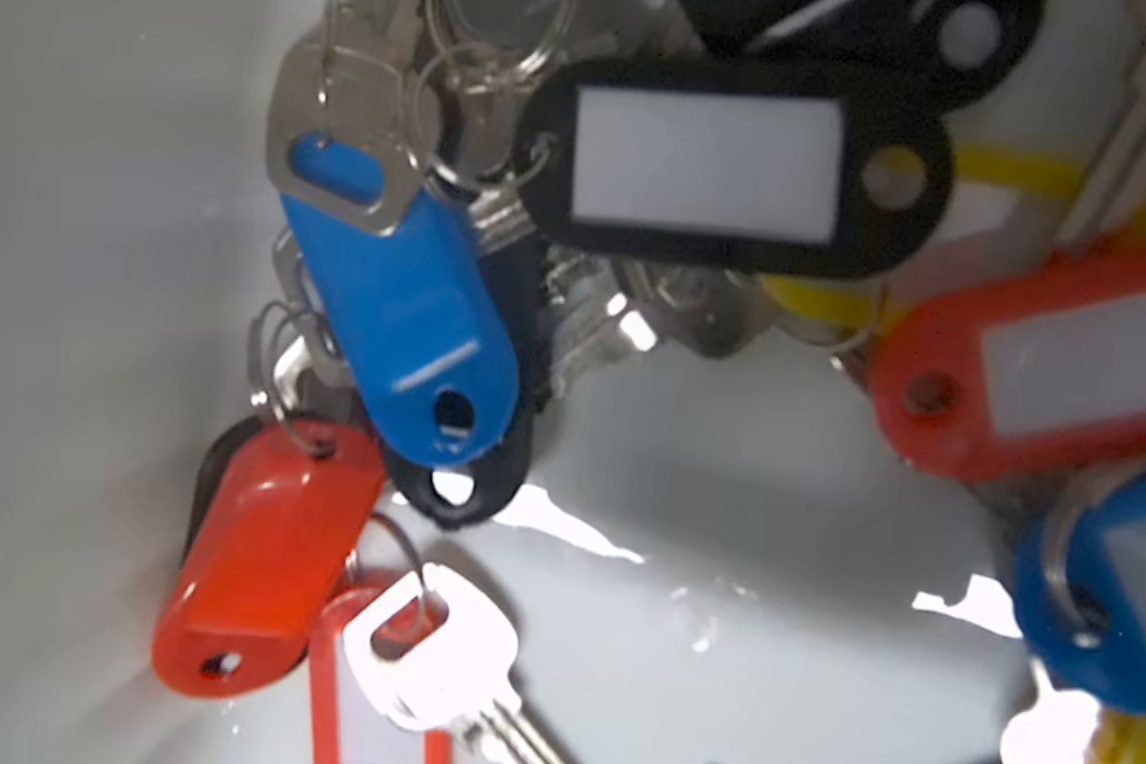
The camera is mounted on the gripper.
[request] Sweeping your gaze from the left side of the picture, which of the silver key at (441, 686) or the black tag at (760, 167) would you notice later?
[reply] The black tag.
[request] To push the black tag at (760, 167) away from the red tag at (359, 738), which side of the black tag at (760, 167) does my hand go on, right or left, from the camera's view?
[reply] Left.
[request] To slip past the red tag at (359, 738) without contact, should the gripper travel along the left or right part of the frame?
[reply] Right.
